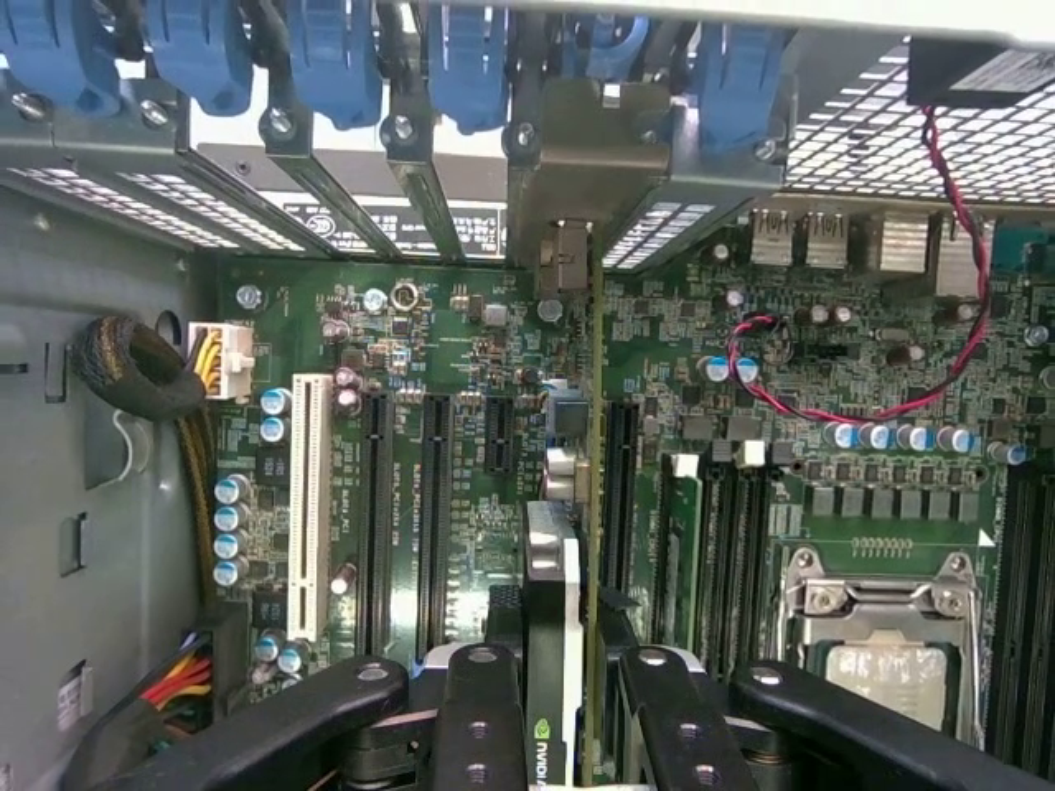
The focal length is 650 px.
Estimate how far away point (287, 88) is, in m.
0.10
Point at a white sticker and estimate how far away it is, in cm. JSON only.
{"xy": [472, 175], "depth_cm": 12.2}
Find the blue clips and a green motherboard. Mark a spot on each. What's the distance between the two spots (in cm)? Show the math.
Blue clips: pixel (338, 60), depth ~ 9.3 cm
Green motherboard: pixel (661, 345), depth ~ 22.1 cm
Difference in the image plane ~ 7.9 cm
Depth difference = 22.1 - 9.3 = 12.8 cm
Distance = sqrt(difference in the image plane**2 + depth difference**2) = sqrt(7.9**2 + 12.8**2) = 15.0 cm
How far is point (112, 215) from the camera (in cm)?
15.4
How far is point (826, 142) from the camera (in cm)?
14.2
